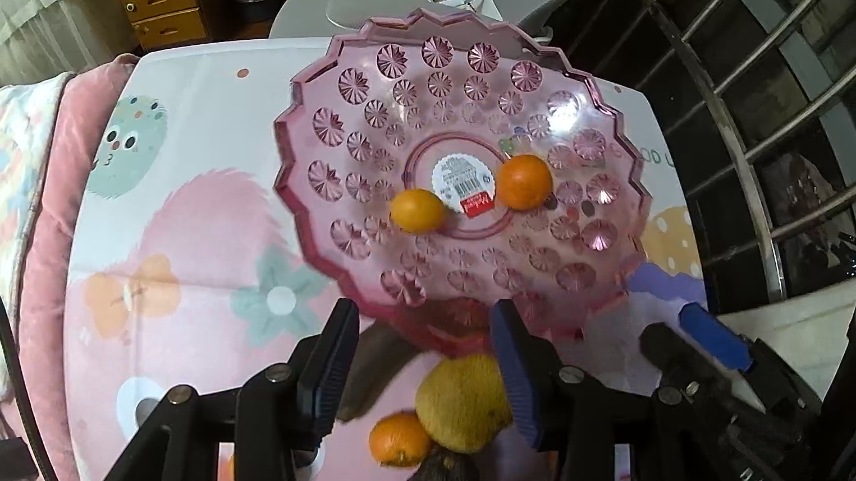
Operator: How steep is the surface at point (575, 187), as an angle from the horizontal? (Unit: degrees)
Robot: 44
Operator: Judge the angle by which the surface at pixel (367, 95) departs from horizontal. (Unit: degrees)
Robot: 43
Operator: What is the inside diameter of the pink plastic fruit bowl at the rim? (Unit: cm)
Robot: 25.3
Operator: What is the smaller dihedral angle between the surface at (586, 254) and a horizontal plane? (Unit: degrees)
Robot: 48
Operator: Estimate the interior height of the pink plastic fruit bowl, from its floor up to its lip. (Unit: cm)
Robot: 6.7
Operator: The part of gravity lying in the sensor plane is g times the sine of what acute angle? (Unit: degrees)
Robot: 21
